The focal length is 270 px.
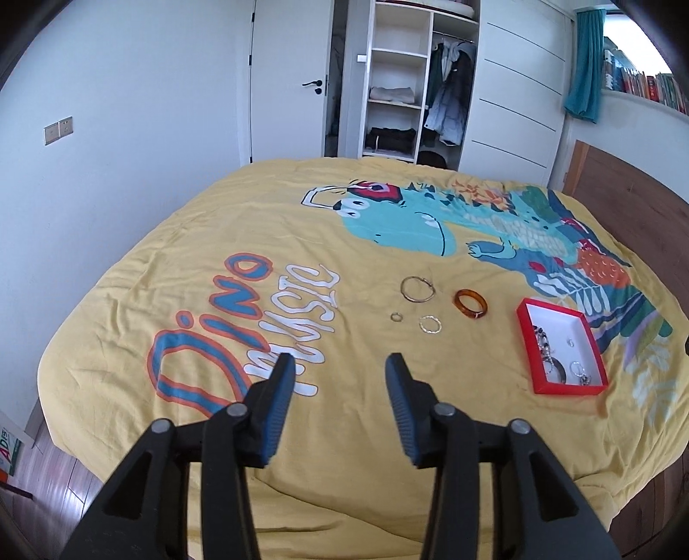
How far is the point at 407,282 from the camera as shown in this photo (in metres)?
0.534

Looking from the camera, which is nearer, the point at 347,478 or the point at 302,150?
the point at 347,478

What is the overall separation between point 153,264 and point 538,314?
0.900 metres

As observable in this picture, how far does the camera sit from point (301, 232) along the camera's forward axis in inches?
25.11

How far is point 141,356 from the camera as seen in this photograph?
0.334 metres

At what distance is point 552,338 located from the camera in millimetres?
422

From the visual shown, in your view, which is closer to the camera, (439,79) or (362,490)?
(362,490)

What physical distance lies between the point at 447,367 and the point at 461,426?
34.7 cm

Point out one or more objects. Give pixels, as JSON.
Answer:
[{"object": "loose amber resin bangle", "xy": [470, 303]}]

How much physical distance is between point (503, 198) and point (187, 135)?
6.510ft

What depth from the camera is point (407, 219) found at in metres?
0.745

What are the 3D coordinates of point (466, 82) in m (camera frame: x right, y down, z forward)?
(0.783, -1.303, 1.133)

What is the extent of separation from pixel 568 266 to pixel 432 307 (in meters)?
0.618

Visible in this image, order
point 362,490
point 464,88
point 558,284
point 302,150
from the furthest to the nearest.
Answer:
point 302,150
point 464,88
point 558,284
point 362,490

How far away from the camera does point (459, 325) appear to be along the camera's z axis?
45.1 centimetres

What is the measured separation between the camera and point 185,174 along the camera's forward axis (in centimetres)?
151.1

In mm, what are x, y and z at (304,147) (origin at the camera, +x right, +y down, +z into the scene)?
(-287, -1112, 1834)

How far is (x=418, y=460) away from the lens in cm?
6.4
